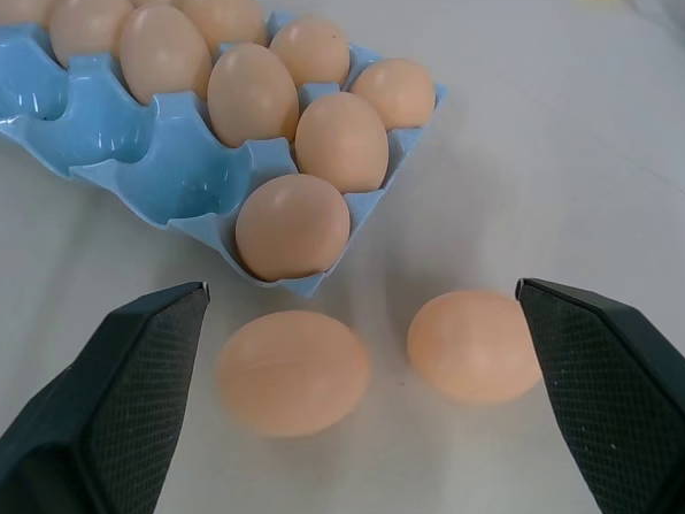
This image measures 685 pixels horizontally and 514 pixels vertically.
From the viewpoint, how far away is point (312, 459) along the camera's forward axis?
0.14 meters

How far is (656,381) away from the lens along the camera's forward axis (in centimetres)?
6.0

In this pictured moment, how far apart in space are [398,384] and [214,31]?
169mm

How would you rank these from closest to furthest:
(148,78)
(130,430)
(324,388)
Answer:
(130,430), (324,388), (148,78)

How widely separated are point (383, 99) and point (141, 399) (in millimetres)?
160

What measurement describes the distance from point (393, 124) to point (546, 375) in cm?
13.3

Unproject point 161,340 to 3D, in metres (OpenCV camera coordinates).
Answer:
(-0.030, 0.014, 0.075)

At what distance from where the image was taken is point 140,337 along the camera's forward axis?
69mm

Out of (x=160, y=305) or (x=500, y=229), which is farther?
(x=500, y=229)

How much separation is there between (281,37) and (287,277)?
0.12m

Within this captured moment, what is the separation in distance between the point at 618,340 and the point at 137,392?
0.07 metres

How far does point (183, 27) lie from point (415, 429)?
17.9 cm

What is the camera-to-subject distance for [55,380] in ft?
0.21

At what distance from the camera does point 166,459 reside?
0.253 feet

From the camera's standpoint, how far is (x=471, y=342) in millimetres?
132

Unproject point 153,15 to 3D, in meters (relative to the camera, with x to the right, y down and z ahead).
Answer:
(-0.076, -0.098, 0.182)

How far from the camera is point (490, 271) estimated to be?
18.6 centimetres

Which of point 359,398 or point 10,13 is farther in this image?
point 10,13

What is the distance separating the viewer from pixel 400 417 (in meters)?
0.15

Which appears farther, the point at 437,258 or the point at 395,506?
the point at 437,258

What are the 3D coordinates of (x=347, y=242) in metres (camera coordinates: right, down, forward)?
(0.002, -0.005, 0.156)

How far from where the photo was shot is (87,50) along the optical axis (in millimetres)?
186

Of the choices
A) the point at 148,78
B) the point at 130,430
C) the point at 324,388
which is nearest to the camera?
the point at 130,430
